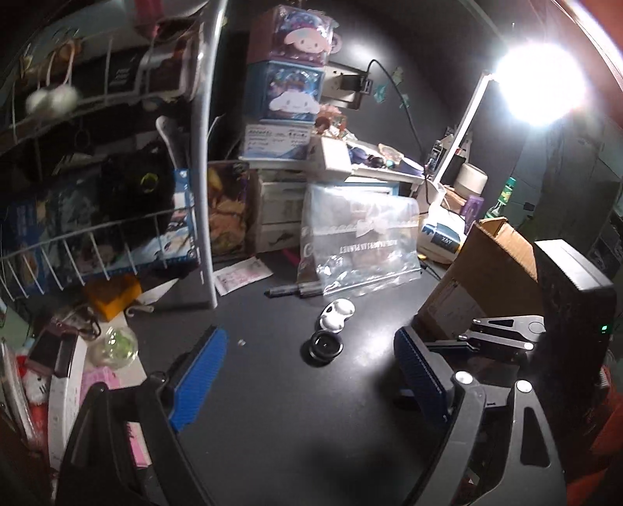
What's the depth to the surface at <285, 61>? 0.220 m
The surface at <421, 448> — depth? 0.186 m
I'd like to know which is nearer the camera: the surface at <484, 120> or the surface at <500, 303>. the surface at <500, 303>
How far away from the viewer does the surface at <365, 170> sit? 0.355 m
